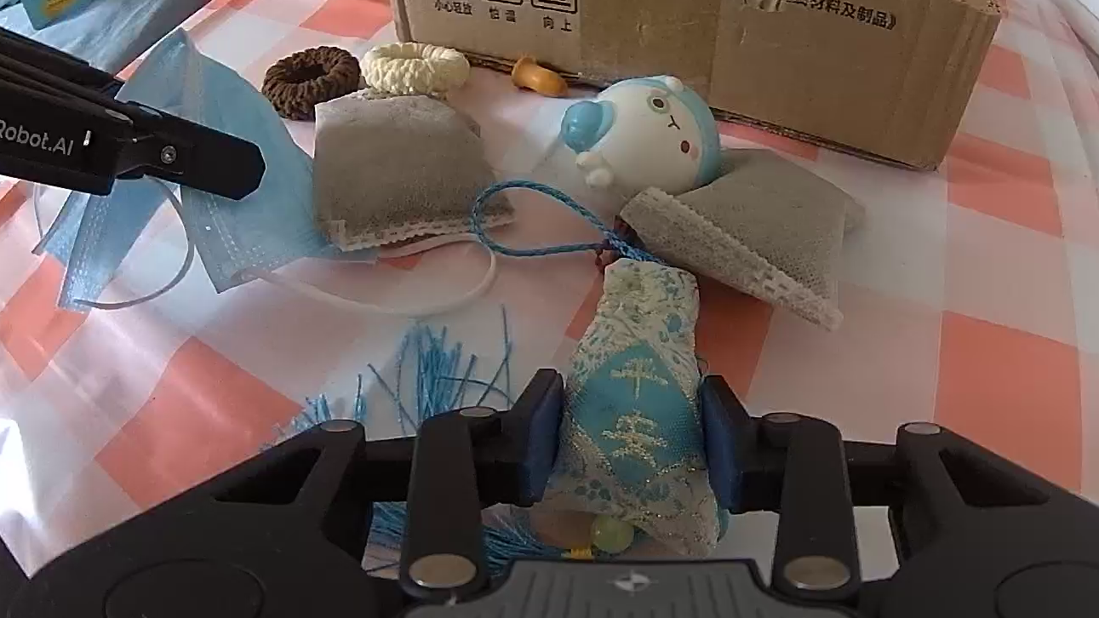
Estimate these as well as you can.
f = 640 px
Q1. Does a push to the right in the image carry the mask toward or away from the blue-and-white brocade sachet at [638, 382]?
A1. toward

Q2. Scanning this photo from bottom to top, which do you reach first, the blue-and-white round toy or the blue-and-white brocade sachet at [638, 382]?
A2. the blue-and-white brocade sachet

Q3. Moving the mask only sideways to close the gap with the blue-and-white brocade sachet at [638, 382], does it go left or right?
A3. right

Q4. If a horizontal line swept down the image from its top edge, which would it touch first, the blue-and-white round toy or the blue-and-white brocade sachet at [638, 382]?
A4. the blue-and-white round toy

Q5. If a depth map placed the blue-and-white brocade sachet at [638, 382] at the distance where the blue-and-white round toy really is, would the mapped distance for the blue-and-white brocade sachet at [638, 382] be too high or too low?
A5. too high

